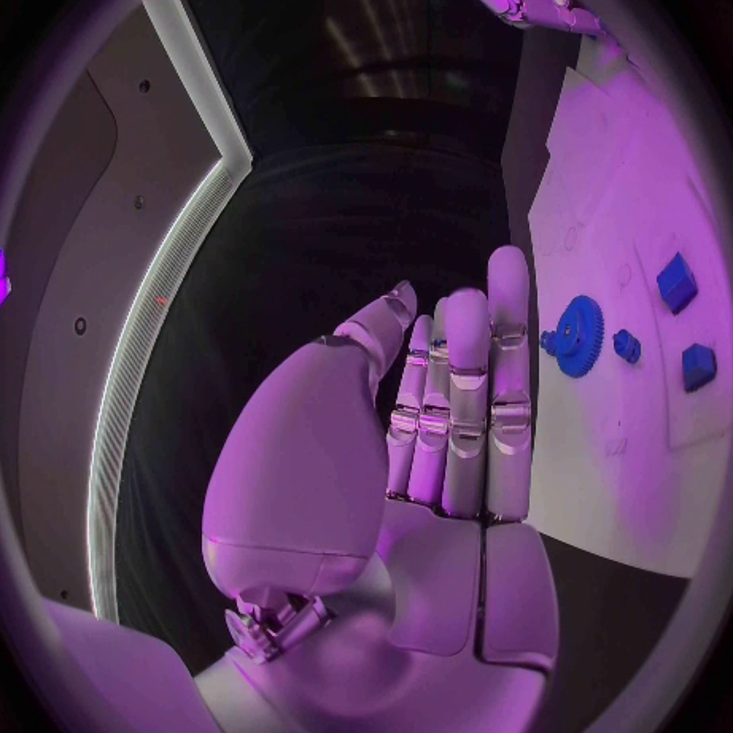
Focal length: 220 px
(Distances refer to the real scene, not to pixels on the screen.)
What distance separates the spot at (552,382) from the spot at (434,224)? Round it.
~27 inches.
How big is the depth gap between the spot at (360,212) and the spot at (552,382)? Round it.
~25 inches.
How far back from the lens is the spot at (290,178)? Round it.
~42 inches.
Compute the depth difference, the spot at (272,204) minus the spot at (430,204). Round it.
~10 inches.
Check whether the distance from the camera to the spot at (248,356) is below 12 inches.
Nope.
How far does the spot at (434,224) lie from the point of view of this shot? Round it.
~28 inches.
